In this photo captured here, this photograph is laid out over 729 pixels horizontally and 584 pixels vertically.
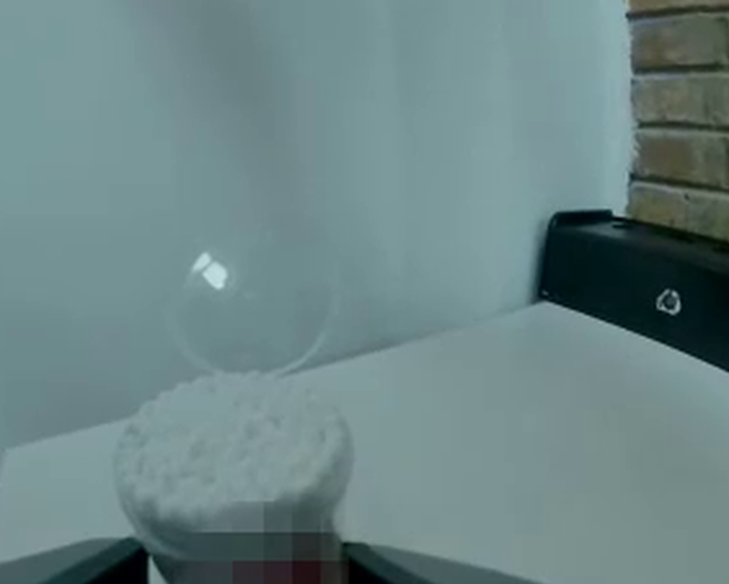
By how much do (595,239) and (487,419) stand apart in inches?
8.60

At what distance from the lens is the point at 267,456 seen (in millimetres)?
77

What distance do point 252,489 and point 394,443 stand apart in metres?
0.133

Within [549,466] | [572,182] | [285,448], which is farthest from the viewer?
[572,182]

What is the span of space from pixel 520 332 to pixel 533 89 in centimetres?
21.7

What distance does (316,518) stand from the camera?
0.072 m

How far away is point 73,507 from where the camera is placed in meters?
0.128

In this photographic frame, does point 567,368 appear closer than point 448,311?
Yes

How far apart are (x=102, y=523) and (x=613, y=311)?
39.1 centimetres

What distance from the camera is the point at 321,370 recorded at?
261 mm

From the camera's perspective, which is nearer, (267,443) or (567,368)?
(267,443)

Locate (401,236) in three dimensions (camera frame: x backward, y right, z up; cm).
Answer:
(-36.8, 3.4, 5.0)

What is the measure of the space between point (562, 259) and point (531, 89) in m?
0.153

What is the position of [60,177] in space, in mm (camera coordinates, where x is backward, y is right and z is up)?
(-229, -212, 94)

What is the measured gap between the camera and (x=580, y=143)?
39.3cm

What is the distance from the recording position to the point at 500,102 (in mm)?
338

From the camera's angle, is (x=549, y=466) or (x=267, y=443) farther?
(x=549, y=466)

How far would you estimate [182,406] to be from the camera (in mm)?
85

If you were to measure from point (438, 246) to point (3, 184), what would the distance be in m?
0.369

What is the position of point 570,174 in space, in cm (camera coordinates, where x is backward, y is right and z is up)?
(-39.4, 20.7, 11.9)

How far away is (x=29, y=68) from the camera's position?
202 millimetres

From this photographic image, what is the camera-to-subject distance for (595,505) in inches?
5.97

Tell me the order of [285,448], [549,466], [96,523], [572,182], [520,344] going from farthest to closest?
[572,182], [520,344], [549,466], [96,523], [285,448]
